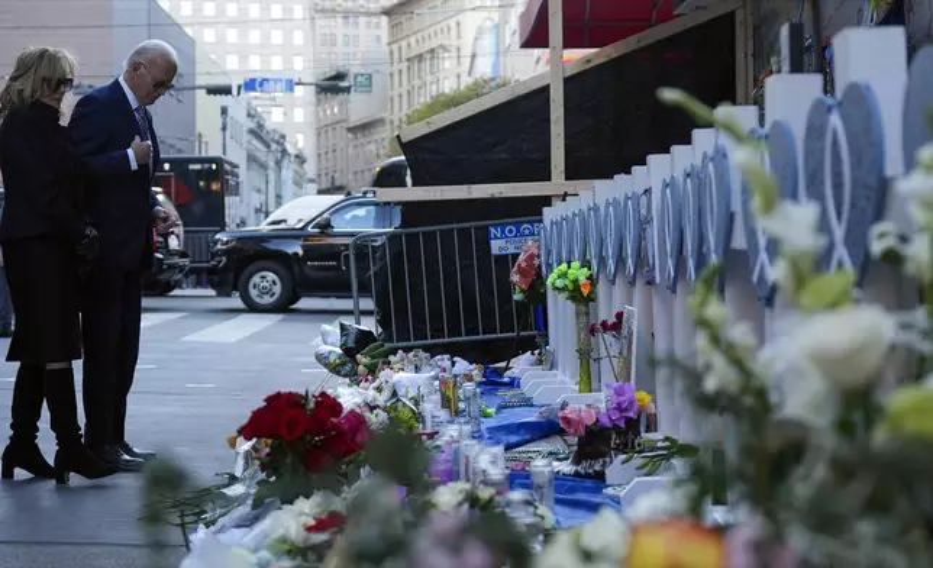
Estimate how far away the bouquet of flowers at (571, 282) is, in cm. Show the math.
Endpoints: (546, 284), (595, 285)
Actual size ≈ 23.3 cm
Size in pixels = √((595 − 546)² + (285 − 284)²) = 49 px
Focal length ≈ 1410 px
Distance = focal length × actual size ÷ size in pixels = 1410 × 23.3 ÷ 49 = 670.5 cm
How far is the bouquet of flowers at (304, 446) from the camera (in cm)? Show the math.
Endpoints: (237, 433), (370, 433)
Actual size ≈ 31.4 cm
Size in pixels = 370 − 237 = 133 px
Distance = focal length × actual size ÷ size in pixels = 1410 × 31.4 ÷ 133 = 332.9 cm
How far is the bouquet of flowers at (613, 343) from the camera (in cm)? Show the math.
Endpoints: (625, 306), (625, 381)
Actual size ≈ 31.1 cm
Size in pixels = 381 − 306 = 75 px
Distance = focal length × actual size ÷ size in pixels = 1410 × 31.1 ÷ 75 = 584.7 cm
